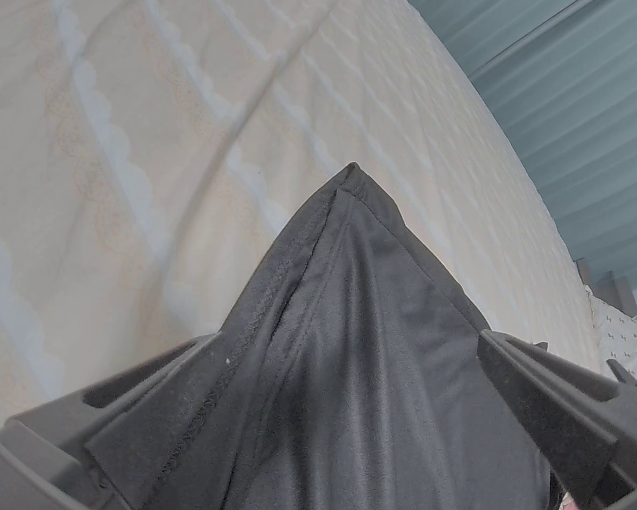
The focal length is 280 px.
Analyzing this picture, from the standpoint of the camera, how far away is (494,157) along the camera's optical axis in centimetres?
59.5

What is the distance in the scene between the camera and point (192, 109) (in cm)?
15.7

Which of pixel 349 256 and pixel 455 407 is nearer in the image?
pixel 349 256

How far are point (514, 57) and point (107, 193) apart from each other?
153.3 cm

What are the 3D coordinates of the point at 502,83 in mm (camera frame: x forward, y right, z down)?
(982, 884, -799)

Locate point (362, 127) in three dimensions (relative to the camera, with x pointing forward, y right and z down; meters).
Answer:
(0.261, 0.044, -0.130)

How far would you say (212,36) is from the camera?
18.2cm

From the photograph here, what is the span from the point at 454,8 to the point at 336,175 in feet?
4.705

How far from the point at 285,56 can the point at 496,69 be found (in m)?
1.333

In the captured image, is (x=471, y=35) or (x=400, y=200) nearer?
(x=400, y=200)

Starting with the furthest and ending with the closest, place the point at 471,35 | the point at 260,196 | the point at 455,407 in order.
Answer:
1. the point at 471,35
2. the point at 455,407
3. the point at 260,196

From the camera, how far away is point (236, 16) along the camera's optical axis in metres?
0.205

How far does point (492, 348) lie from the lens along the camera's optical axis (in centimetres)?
8.0

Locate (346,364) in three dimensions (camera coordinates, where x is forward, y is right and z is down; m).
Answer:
(0.167, 0.016, 0.067)

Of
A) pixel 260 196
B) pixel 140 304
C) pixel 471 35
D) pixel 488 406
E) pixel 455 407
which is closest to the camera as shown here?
pixel 140 304

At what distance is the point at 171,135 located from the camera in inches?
5.71

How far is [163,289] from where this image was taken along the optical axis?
0.125m

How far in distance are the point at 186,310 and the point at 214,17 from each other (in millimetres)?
248

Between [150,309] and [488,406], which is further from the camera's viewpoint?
[488,406]

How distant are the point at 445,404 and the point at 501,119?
1.436 meters

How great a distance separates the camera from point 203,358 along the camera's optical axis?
3.64 inches

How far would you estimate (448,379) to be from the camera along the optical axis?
0.711 ft

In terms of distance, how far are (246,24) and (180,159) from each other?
18.0 centimetres
